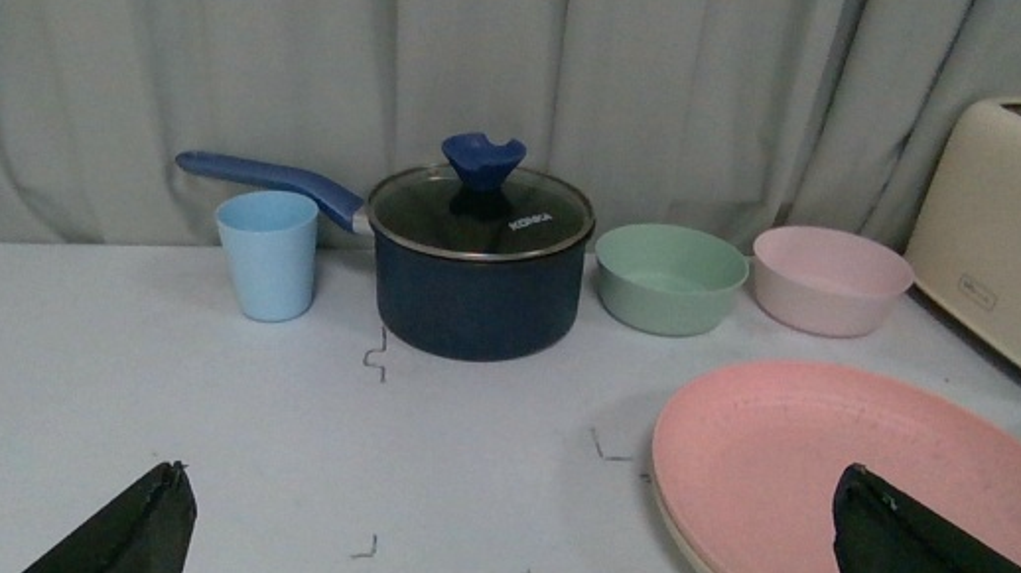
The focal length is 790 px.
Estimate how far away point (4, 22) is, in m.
0.594
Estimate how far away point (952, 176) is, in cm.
61.7
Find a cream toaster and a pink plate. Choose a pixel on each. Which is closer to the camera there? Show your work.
Cream toaster: pixel (984, 235), depth ≈ 58.8 cm
Pink plate: pixel (755, 440), depth ≈ 48.4 cm
Comparison: 48.4 < 58.8
Answer: pink plate
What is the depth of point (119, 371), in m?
0.560
